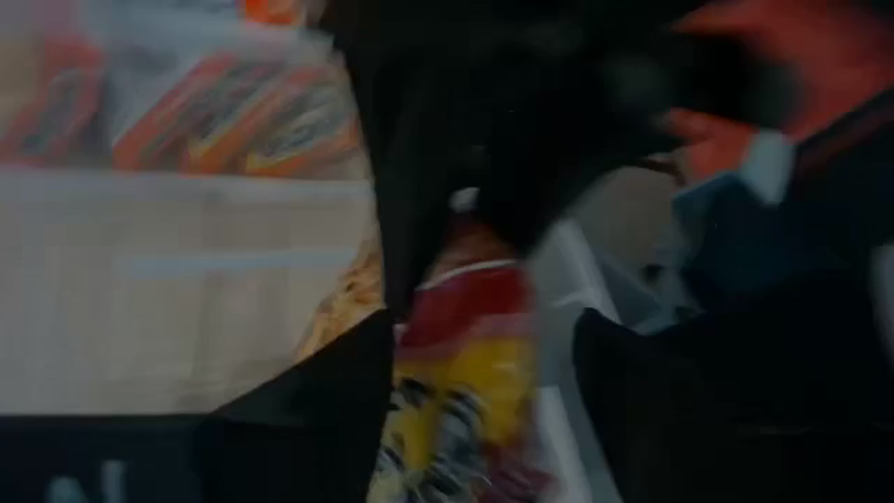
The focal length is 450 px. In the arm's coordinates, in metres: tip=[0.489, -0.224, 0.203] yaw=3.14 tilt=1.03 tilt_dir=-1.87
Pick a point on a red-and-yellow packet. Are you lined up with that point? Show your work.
Red-and-yellow packet: at (468, 370)
Spot straight below the gripper: (490, 335)
Gap right in the image ≈ -0.002 m
Gap up in the image ≈ -0.007 m
Image right, in the arm's axes = (cos(yaw), sin(yaw)) = (cos(3.14), sin(3.14)) = (-1.000, 0.002)
Image up, in the arm's axes = (-sin(yaw), cos(yaw)) = (-0.002, -1.000)
Move = gap right × image right + gap up × image up = -0.002 × (-1.000, 0.002) + (-0.007) × (-0.002, -1.000) = (0.002, 0.007) m
Target = tip + move = (0.489, -0.224) + (0.002, 0.007) = (0.491, -0.217) m
Distance to move = √(0.002² + 0.007²) = 0.007 m
Lined up (within 0.02 m)? 0.007 < 0.02, so yes
